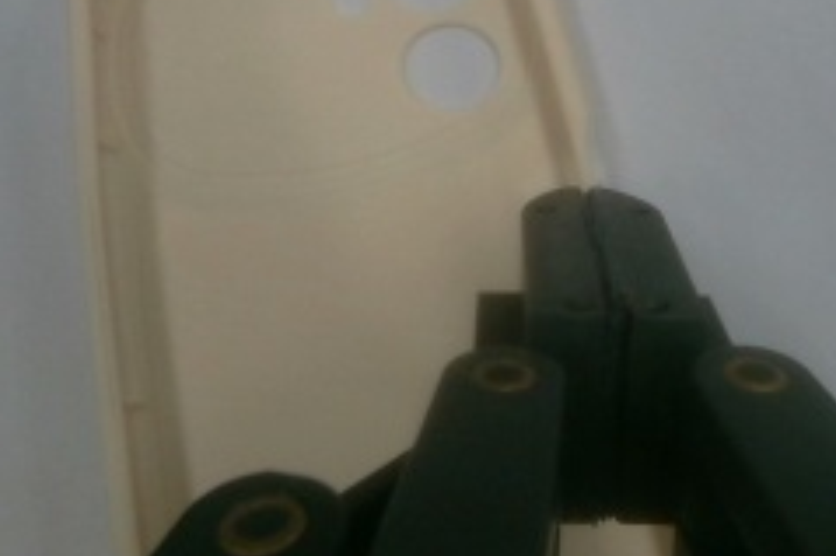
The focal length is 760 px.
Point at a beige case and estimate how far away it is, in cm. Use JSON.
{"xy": [330, 106], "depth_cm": 13.4}
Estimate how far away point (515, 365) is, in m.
0.07
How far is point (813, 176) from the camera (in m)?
0.13
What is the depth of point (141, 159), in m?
0.13
